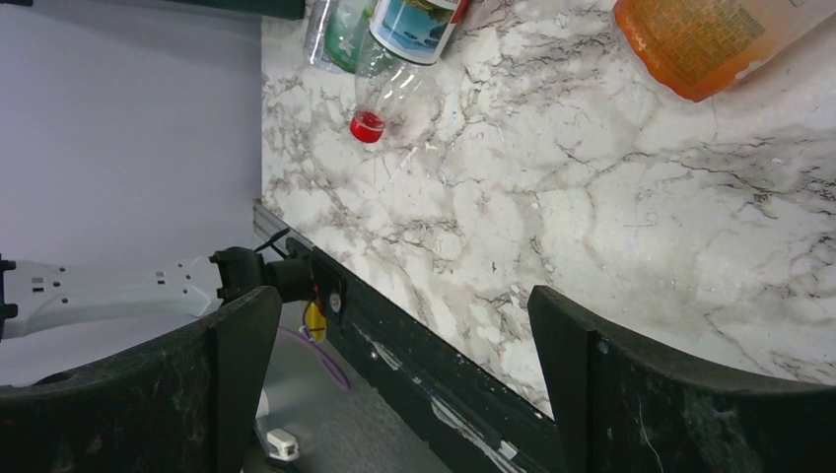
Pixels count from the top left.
Left or right: which way must the jaws travel to line up with the orange bottle?
Right

Along the gripper's pointing direction, how far is the fingertip plane from the orange bottle?
84 millimeters

